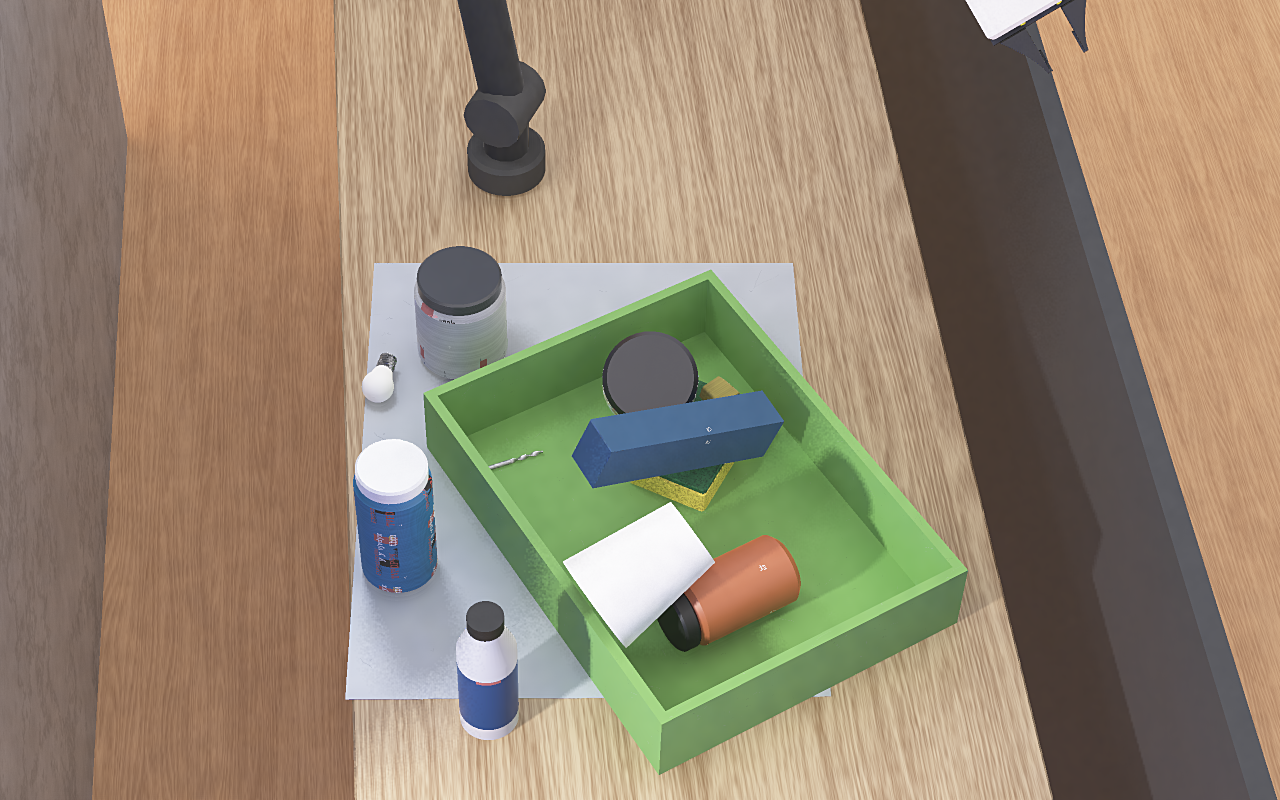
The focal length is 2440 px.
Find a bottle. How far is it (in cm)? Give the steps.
Location: (487, 673)
Edge pixels: (457, 671), (517, 669)
Span in the image = √((517 − 457)² + (671 − 669)²) = 60 px
Real span ≈ 4.8 cm
Depth = focal length × real span ÷ span in the image = 2440 × 4.8 ÷ 60 = 195.2 cm
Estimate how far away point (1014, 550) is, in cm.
248.1
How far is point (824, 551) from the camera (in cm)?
213.0
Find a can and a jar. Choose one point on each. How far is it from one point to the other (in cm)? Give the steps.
Can: at (649, 373), depth ≈ 214.9 cm
Jar: at (460, 311), depth ≈ 218.0 cm
Gap in the image plane ≈ 17.8 cm
Depth gap = 218.0 − 214.9 = 3.1 cm
Distance = √(gap in the image plane² + depth gap²) = √(17.8² + 3.1²) = 18.1 cm
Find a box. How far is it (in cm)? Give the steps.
Location: (676, 438)
Edge pixels: (672, 406), (683, 470)
Span in the image = √((683 − 672)² + (470 − 406)²) = 65 px
Real span ≈ 5.7 cm
Depth = focal length × real span ÷ span in the image = 2440 × 5.7 ÷ 65 = 214.0 cm
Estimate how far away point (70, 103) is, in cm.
311.4
